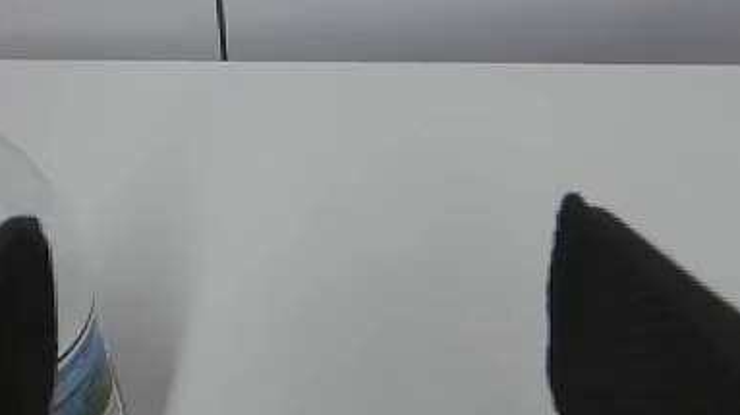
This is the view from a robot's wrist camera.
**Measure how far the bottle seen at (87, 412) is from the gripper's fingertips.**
Roughly 0.230 m

